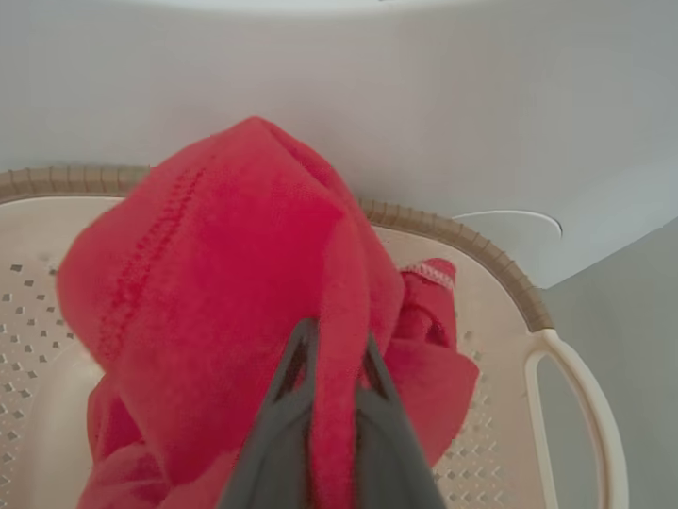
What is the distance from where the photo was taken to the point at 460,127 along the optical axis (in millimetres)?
177

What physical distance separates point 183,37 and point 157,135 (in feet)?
0.136

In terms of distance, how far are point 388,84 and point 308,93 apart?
28 millimetres

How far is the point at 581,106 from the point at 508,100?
28 millimetres

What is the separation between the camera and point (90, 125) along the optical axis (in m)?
0.168

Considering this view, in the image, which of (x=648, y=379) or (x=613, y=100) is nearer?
(x=613, y=100)

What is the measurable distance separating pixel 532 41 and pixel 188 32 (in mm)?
108

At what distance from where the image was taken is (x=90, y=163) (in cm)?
18.2

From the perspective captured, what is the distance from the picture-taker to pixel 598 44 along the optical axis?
0.470 feet

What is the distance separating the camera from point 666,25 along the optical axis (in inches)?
5.40

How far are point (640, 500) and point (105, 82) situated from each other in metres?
0.472

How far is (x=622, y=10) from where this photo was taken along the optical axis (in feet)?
0.435

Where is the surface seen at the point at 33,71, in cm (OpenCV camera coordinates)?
(-10.2, -6.1, 14.8)

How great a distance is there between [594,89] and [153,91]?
154 mm

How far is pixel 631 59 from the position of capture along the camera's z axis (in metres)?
0.149

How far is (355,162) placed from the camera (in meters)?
0.193

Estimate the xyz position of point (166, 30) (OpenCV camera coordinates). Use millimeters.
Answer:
(-55, -71, 144)

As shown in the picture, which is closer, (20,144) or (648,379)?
(20,144)

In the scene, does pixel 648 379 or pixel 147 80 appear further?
pixel 648 379

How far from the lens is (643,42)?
0.469 feet

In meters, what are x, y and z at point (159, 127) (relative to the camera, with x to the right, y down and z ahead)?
(-0.067, -0.047, 0.171)
